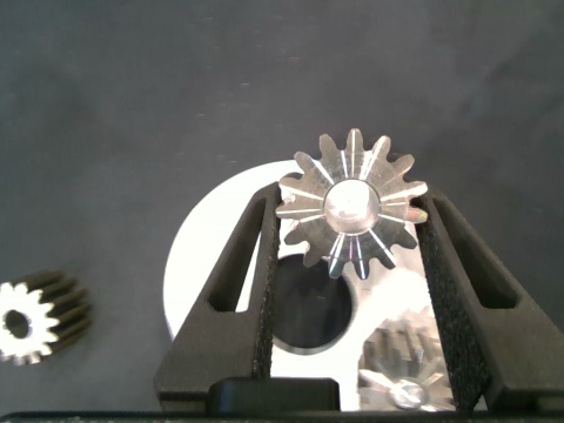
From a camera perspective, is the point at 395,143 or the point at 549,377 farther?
the point at 395,143

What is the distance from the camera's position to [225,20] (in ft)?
0.60

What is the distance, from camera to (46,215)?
21.2 centimetres

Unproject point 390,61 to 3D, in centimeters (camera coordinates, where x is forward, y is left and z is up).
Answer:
(17.0, -5.0, 6.8)

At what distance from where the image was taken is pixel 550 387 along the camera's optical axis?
2.35 inches

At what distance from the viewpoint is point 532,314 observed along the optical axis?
0.07 m

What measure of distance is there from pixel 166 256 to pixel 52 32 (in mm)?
127

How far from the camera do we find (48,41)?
202mm

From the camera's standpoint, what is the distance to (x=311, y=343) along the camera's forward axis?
0.19 meters

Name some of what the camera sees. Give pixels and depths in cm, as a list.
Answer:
- gear [349, 212]: 10.5 cm

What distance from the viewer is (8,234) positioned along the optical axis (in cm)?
21.8

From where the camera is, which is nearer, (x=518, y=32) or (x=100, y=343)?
(x=518, y=32)

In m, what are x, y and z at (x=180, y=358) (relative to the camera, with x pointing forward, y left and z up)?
(0.071, 0.018, -0.027)

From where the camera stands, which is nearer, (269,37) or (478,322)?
(478,322)

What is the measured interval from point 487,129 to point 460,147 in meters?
0.01

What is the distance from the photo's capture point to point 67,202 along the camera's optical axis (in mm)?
209

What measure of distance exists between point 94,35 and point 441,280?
0.20m

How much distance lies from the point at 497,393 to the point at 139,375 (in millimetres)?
195
